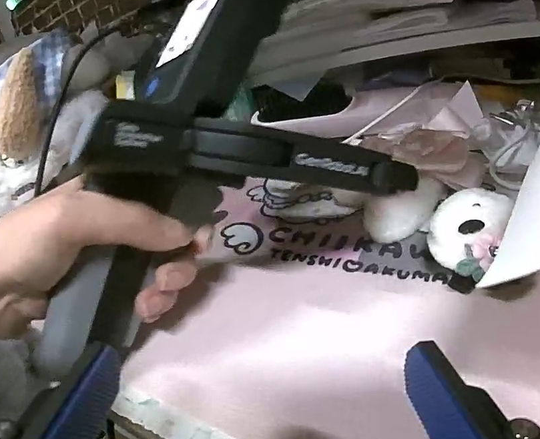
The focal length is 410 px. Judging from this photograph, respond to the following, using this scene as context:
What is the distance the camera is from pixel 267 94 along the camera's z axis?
0.372m

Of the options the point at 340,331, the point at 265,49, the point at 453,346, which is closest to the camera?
the point at 453,346

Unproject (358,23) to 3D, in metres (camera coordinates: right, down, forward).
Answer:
(0.079, -0.176, 0.331)

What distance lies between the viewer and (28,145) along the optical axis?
1.106 feet

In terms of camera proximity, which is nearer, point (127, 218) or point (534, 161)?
point (534, 161)

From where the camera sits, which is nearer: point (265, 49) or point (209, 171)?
point (209, 171)

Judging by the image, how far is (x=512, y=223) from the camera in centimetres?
8.9

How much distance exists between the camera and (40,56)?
36.6 centimetres

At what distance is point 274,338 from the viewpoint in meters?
0.189

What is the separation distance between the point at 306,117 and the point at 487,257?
21.9 cm

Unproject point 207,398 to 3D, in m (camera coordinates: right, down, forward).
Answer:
(-0.028, 0.080, 0.168)

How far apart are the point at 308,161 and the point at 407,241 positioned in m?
0.093

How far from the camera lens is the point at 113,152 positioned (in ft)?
0.446

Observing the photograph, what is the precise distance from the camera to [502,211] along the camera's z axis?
170mm

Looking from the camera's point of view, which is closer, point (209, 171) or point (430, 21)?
point (209, 171)

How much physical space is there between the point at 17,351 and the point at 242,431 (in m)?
0.112

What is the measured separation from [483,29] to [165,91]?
0.812ft

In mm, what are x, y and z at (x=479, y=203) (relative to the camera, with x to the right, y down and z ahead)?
(101, -8, 179)

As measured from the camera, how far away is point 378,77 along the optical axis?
1.139 ft

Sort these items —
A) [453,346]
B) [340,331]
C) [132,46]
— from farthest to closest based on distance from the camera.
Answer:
[132,46], [340,331], [453,346]

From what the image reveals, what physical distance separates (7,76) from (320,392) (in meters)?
0.392

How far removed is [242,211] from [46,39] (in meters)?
0.309

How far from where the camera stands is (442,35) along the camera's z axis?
277mm
